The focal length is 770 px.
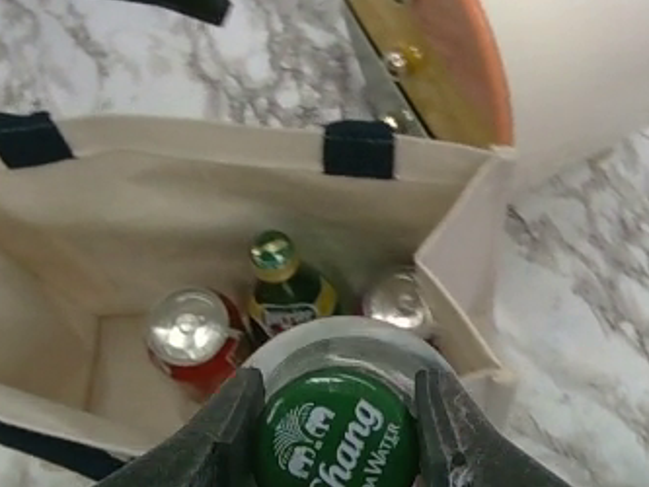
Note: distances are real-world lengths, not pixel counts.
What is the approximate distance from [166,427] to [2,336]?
0.532ft

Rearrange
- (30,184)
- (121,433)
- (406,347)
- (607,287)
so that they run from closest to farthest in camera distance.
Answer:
(406,347) < (121,433) < (30,184) < (607,287)

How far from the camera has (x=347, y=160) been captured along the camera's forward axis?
15.72 inches

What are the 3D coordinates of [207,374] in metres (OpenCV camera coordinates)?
(-0.076, 0.087, 0.505)

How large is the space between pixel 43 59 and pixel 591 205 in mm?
518

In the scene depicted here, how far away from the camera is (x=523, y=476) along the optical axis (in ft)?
0.278

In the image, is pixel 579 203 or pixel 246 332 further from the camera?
pixel 579 203

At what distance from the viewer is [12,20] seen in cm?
76.8

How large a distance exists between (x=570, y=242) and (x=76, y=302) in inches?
15.51

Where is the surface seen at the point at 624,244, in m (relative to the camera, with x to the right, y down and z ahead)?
(0.249, 0.001, 0.620)

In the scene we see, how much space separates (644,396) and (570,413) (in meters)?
0.060

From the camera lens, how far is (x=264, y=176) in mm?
426

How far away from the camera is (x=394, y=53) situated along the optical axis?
0.539 m

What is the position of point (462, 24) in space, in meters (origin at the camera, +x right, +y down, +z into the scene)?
(0.080, -0.125, 0.443)

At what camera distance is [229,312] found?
1.655 feet

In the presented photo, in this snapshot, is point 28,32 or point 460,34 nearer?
point 460,34

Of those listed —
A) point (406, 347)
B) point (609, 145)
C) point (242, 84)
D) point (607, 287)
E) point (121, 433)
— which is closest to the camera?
point (406, 347)

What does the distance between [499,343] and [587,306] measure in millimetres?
78

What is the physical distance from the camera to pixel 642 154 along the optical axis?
25.65 inches

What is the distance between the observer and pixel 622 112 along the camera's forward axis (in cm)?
50.5

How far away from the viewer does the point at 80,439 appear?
0.350 metres

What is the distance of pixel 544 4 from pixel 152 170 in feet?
0.789
